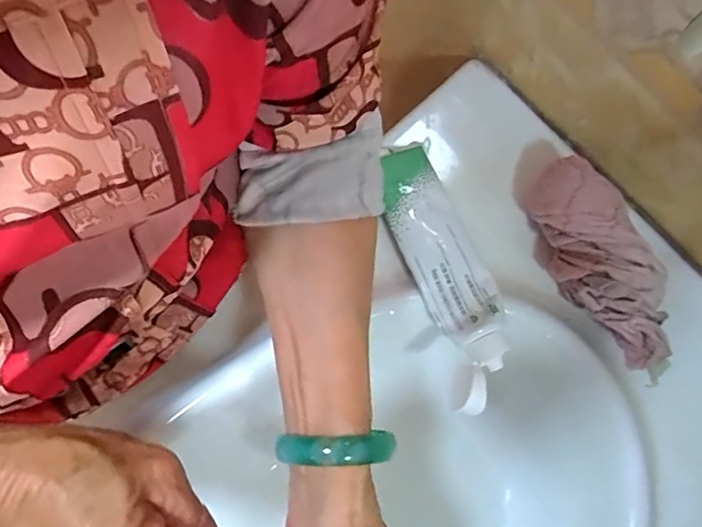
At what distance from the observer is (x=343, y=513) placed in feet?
0.84

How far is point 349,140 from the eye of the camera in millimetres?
270

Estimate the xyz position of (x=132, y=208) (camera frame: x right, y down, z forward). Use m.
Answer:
(-0.075, -0.019, 0.189)

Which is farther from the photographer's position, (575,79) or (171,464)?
(575,79)

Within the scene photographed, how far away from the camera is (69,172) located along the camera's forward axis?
161 millimetres

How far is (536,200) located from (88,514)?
13.40 inches

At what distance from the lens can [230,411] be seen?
388mm

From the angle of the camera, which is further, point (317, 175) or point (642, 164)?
point (642, 164)

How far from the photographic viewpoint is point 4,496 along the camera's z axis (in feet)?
0.71

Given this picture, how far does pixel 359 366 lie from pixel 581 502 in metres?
0.23

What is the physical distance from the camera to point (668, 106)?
0.36 metres

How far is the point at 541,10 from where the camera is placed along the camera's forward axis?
1.245 ft

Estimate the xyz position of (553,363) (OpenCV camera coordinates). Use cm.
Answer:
(15.4, 7.6, 39.6)

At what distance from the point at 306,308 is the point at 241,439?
6.88 inches

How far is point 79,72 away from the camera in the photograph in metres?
0.14

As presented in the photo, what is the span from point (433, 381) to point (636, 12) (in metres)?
0.30

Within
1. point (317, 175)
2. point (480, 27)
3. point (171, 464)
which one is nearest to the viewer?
point (171, 464)

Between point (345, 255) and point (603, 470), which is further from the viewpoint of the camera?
point (603, 470)

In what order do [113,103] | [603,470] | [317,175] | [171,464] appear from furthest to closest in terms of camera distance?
1. [603,470]
2. [317,175]
3. [171,464]
4. [113,103]

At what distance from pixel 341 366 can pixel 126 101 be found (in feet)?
0.53

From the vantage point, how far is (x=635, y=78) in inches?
14.34

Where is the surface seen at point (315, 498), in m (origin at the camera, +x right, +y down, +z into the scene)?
(-0.017, 0.117, 0.262)

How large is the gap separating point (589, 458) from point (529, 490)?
0.06 m
